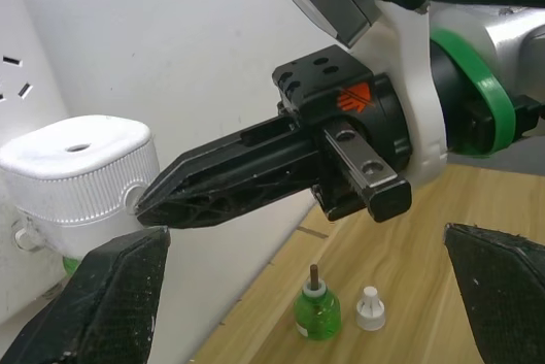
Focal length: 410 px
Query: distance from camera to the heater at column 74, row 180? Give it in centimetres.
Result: 15.3 cm
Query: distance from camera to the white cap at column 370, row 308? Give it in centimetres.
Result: 38.7 cm
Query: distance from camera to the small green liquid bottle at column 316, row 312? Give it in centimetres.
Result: 38.5 cm
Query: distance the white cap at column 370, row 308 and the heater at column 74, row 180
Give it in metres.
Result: 0.307 m
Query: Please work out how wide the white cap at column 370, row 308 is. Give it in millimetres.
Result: 27 mm
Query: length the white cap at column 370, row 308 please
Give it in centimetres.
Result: 4.4 cm
